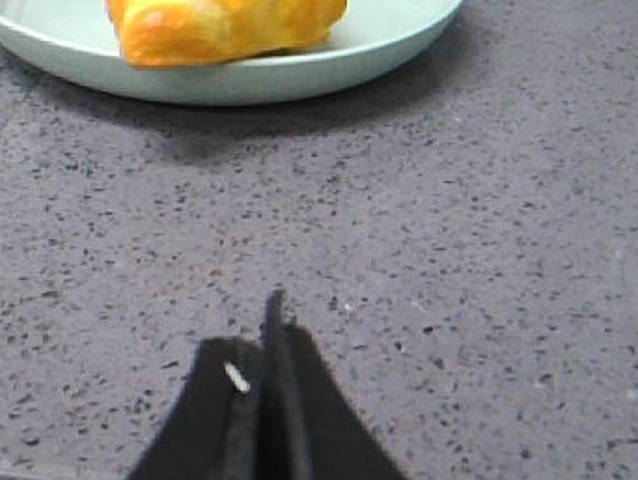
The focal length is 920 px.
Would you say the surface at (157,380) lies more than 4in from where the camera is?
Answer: yes
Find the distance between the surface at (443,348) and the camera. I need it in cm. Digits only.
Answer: 22.1
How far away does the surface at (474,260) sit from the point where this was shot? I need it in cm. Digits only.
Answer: 24.9
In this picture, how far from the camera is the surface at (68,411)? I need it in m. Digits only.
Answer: 0.196
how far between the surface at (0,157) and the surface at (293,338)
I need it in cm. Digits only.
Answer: 18.9
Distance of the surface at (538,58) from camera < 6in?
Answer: no
